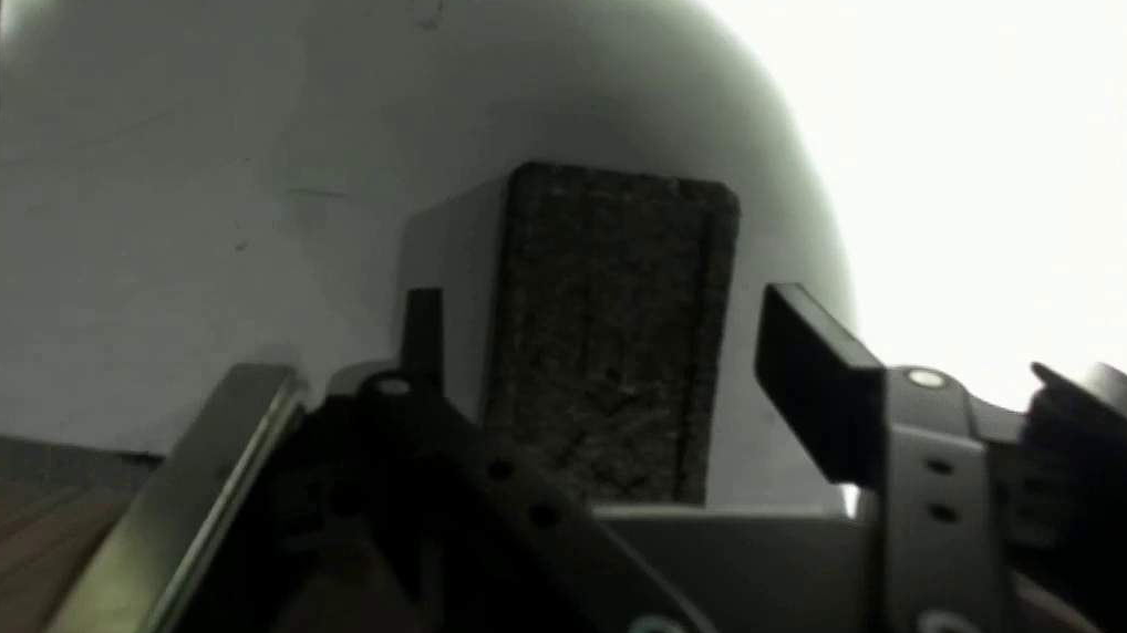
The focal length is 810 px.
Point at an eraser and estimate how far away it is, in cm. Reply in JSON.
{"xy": [618, 325], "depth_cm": 19.7}
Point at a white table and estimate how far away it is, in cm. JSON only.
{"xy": [123, 182], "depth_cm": 20.9}
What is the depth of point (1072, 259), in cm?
19.5
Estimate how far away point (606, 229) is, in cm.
19.8
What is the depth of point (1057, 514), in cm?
11.5
